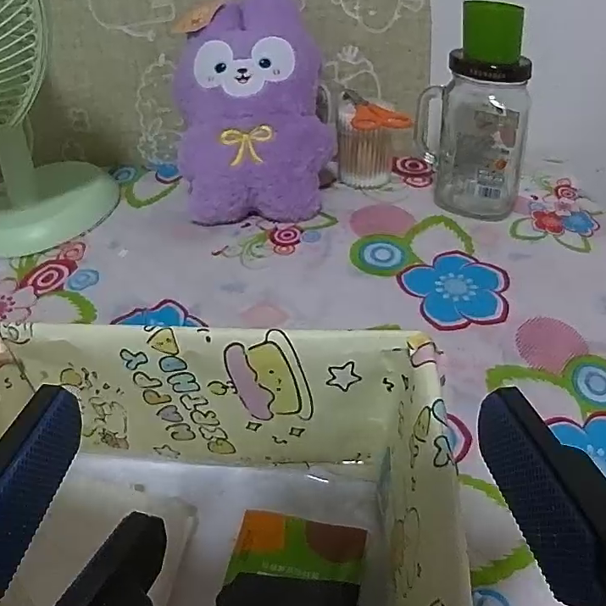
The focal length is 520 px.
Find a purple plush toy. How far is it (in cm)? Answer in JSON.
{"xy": [256, 147], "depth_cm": 43.3}
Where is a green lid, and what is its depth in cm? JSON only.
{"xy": [492, 28], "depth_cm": 36.2}
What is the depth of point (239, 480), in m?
0.235
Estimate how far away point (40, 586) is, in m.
0.177
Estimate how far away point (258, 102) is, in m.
0.432
